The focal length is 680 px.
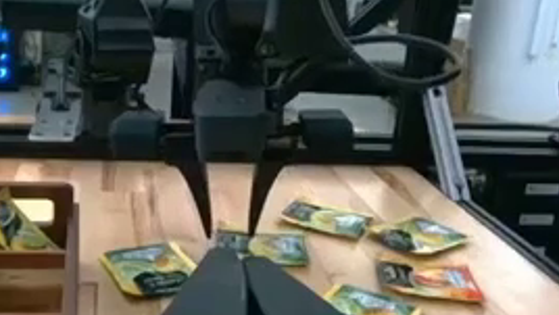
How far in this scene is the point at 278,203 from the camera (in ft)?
2.109

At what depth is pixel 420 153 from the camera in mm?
790

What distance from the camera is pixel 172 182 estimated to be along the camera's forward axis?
66.2 cm

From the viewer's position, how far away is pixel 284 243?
0.563 meters
